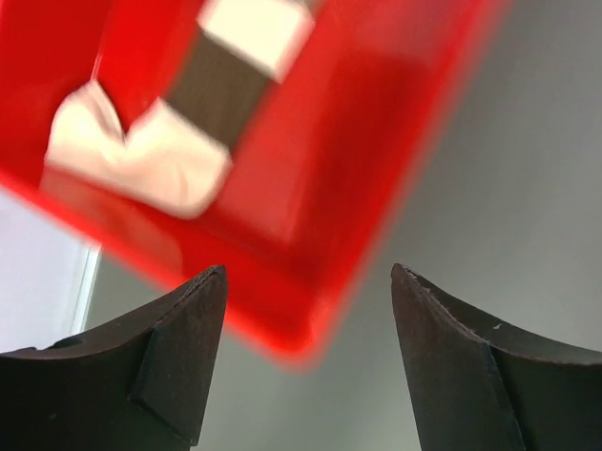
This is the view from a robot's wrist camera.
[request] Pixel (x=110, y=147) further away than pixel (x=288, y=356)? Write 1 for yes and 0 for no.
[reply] 1
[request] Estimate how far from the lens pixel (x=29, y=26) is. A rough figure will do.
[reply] 26 cm
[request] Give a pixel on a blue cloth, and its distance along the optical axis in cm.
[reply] I can't tell, because I don't see any blue cloth.
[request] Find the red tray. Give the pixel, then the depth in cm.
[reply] (x=320, y=226), 27 cm
